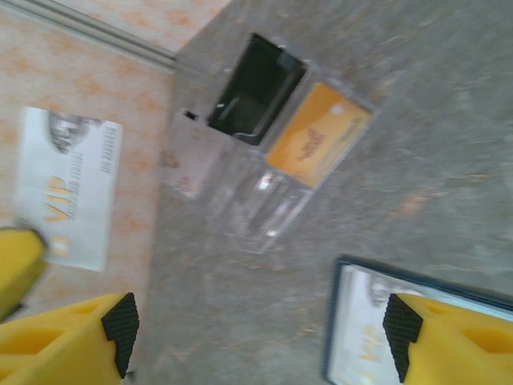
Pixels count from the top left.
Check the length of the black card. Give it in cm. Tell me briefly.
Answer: 8.8 cm or so.
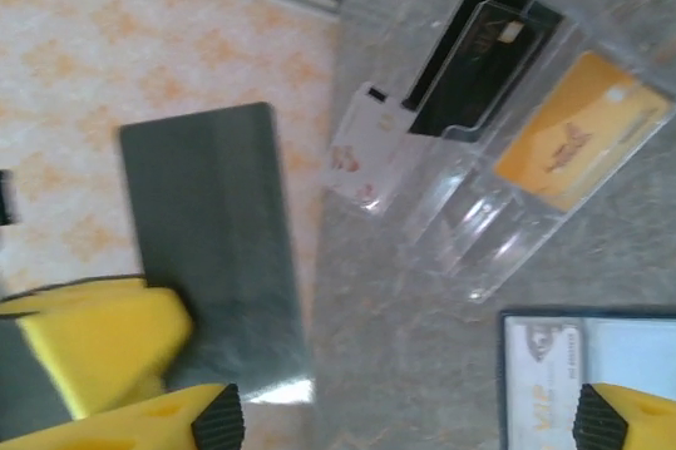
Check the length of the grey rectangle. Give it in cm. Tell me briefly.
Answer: 8.4 cm or so.
